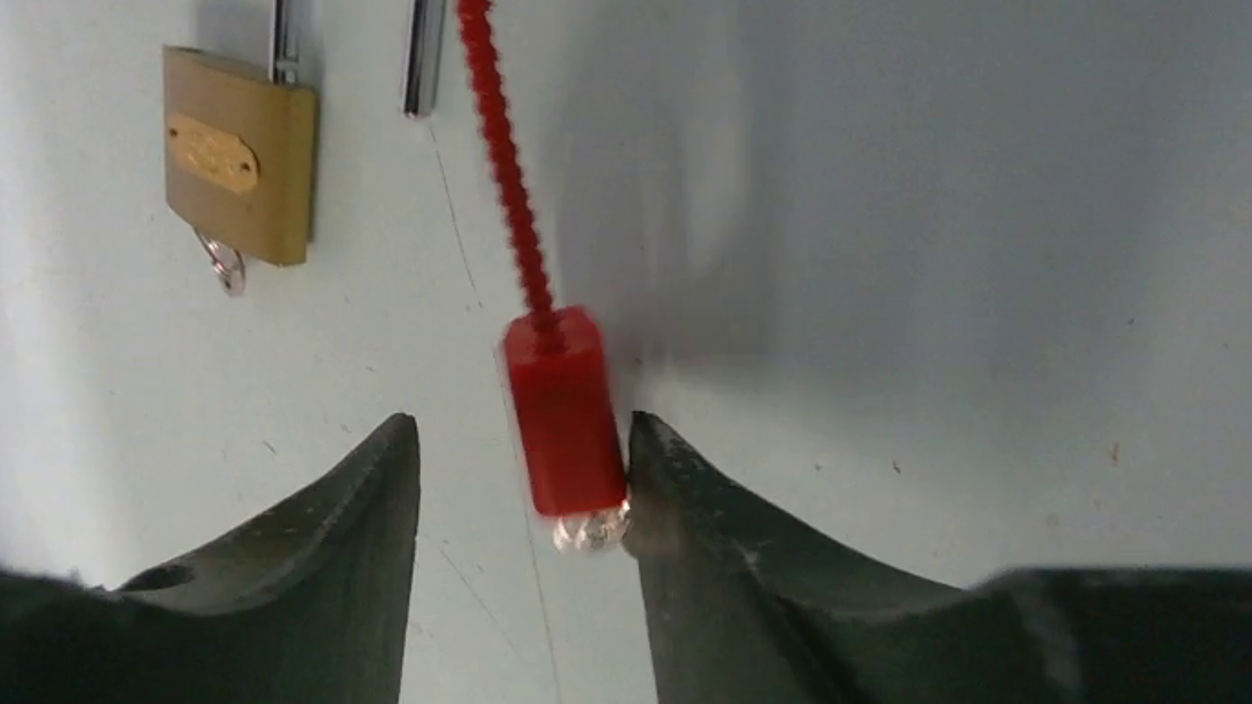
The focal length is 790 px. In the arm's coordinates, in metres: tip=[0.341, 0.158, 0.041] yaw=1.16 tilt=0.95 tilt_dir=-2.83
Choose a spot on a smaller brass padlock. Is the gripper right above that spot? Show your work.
Smaller brass padlock: pixel (241, 119)
Going straight down, the gripper lands at: (526, 429)
Error right in the picture ≈ -0.111 m
Error up in the picture ≈ 0.061 m
Picture right, in the arm's axes = (cos(yaw), sin(yaw)) = (cos(1.16), sin(1.16)) = (0.399, 0.917)
Picture up, in the arm's axes = (-sin(yaw), cos(yaw)) = (-0.917, 0.399)
Move = error right × picture right + error up × picture up = -0.111 × (0.399, 0.917) + 0.061 × (-0.917, 0.399) = (-0.100, -0.077) m
Target = tip + move = (0.341, 0.158) + (-0.100, -0.077) = (0.241, 0.081) m
Length of the move = √((-0.100)² + (-0.077)²) = 0.126 m
Lined up (within 0.02 m)? 0.126 ≥ 0.02, so no
